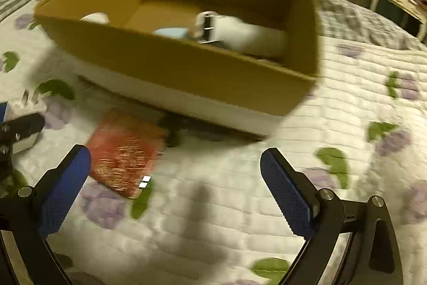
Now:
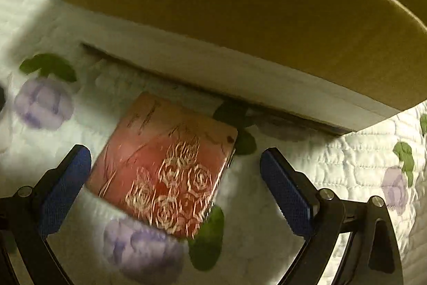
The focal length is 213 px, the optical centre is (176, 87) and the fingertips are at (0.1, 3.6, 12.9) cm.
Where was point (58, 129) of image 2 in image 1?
[61, 129]
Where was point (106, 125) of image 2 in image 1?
[90, 127]
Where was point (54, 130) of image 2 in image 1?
[58, 129]
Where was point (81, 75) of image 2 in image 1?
[77, 95]
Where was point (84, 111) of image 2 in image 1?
[78, 118]
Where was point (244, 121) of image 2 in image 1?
[180, 126]
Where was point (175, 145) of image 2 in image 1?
[128, 139]
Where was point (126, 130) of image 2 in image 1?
[101, 130]
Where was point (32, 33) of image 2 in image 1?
[45, 64]
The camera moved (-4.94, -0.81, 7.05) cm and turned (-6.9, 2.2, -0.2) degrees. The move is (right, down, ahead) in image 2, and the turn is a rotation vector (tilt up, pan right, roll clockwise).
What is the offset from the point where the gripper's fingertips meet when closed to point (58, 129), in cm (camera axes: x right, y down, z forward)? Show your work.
Match in image 1: (61, 129)
Lens distortion: too large to triangulate
Estimated depth ≈ 12.0 cm
Right of the camera ≈ -7.6 cm
Down from the camera ≈ 2.7 cm
Offset = (right, down, depth) - fingertips = (-7.6, 2.7, 12.0) - (0.1, 3.6, 12.9) = (-7.7, -0.9, -0.9) cm
Between the fingers? no
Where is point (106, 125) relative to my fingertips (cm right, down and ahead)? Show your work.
Match in image 1: (90, 127)
Lens distortion: too large to triangulate
Estimated depth ≈ 12.6 cm
Right of the camera ≈ -4.4 cm
Down from the camera ≈ 2.4 cm
Offset = (right, down, depth) - fingertips = (-4.4, 2.4, 12.6) - (0.1, 3.6, 12.9) = (-4.5, -1.2, -0.3) cm
Between the fingers? maybe
